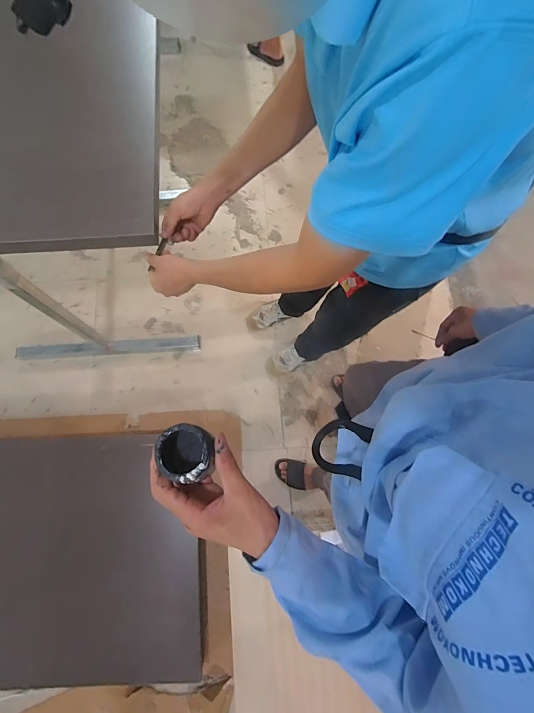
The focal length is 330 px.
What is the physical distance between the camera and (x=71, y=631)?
101.4 cm

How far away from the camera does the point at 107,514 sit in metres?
1.273

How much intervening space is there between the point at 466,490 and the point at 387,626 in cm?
17.3

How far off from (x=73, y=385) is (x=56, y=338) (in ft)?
0.711

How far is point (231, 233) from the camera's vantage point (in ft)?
5.257

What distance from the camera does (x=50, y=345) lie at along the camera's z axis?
1362 mm

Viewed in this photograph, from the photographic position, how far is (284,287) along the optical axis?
0.478m

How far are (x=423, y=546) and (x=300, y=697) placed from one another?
3.757ft

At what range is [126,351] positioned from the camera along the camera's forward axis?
1.400 meters

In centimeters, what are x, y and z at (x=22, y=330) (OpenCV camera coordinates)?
(-111.3, -11.6, 140.7)

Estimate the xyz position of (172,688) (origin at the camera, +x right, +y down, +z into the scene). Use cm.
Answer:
(-33.6, 116.1, 107.9)

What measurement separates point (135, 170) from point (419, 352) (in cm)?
127.7

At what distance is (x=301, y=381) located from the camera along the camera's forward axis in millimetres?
1452

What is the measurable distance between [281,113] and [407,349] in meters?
1.141

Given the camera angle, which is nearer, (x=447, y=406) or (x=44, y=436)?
(x=447, y=406)

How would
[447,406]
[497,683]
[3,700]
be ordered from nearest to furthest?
1. [497,683]
2. [447,406]
3. [3,700]

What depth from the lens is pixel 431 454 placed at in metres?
0.289

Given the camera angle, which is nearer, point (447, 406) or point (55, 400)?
point (447, 406)

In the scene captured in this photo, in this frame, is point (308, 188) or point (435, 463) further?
point (308, 188)

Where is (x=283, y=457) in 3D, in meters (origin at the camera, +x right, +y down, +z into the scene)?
(0.058, 0.415, 1.346)

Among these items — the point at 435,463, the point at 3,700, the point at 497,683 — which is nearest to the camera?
the point at 497,683

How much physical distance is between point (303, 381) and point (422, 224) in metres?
1.161

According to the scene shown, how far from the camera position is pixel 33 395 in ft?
4.418
